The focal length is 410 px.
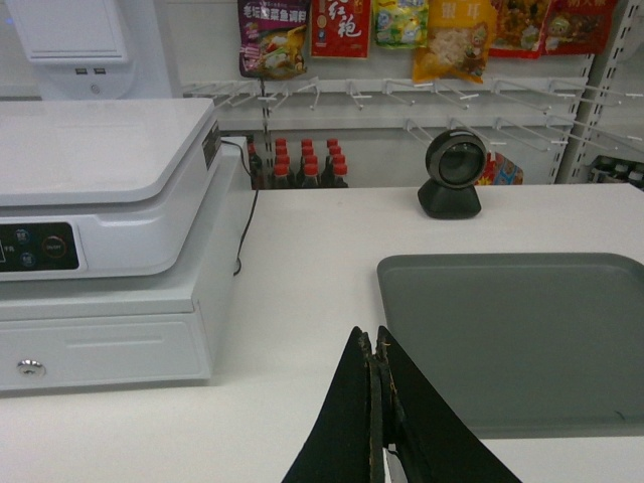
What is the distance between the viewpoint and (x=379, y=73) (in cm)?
106.5

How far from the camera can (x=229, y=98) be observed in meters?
1.056

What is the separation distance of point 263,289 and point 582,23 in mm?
1050

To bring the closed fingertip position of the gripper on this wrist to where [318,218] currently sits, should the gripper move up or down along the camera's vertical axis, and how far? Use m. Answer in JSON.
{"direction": "up", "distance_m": 0.072}

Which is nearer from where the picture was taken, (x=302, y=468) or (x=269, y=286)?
(x=302, y=468)

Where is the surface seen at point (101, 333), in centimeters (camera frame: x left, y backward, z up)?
(18.5, -32.4, -6.8)

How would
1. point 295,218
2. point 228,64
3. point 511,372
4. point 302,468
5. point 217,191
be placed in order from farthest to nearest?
point 228,64
point 295,218
point 217,191
point 511,372
point 302,468

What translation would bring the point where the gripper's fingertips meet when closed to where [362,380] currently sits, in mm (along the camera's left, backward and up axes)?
(3, 21, -3)

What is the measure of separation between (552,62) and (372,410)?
126.8 cm

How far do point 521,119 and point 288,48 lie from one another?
0.677m

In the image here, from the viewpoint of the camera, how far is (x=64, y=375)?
34.3 centimetres

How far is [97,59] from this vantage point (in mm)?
520

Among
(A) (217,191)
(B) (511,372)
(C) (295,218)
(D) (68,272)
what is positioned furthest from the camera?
(C) (295,218)

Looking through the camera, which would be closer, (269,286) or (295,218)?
(269,286)

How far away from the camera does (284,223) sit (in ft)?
2.087

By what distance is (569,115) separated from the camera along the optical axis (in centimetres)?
116.0

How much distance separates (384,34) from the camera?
98.4 cm

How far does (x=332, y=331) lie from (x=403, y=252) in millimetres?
186

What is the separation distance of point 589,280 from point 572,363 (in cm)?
16.3

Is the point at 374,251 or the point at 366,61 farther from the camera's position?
the point at 366,61

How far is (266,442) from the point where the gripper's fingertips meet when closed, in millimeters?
272

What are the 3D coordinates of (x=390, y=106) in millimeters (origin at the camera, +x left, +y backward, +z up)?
(-160, -1110, 392)

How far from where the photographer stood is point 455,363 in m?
0.397

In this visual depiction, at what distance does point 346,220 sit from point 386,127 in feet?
1.932

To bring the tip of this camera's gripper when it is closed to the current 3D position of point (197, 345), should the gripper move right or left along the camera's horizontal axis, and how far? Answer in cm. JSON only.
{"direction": "left", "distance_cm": 12.1}

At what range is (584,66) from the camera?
1093 millimetres

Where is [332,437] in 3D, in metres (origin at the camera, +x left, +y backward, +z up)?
(0.000, -0.066, -0.031)
